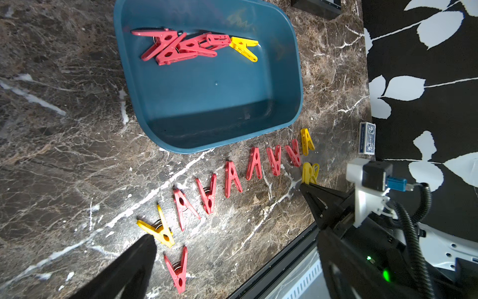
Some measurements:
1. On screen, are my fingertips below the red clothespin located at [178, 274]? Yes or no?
No.
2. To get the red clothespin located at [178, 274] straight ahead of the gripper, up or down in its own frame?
For pointing at the red clothespin located at [178, 274], the required vertical shift in the tool frame is down.
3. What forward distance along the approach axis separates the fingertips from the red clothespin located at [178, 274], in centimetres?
It's 6.9 centimetres.
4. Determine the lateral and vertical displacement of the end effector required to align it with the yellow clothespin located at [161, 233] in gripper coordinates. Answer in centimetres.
The alignment correction needed for the yellow clothespin located at [161, 233] in gripper coordinates is 9.5 centimetres left and 10.7 centimetres down.
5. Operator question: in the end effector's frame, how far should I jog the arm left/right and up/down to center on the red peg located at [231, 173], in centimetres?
The sideways and vertical offset from the gripper's axis to the red peg located at [231, 173] is 0.5 centimetres left and 7.4 centimetres down.
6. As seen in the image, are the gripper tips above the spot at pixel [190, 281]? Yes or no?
Yes.
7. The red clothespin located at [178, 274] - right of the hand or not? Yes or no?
no
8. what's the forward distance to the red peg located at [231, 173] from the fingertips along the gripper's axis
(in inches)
6.3 inches.
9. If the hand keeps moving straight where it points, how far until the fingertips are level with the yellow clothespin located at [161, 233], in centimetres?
Something like 8.5 centimetres.
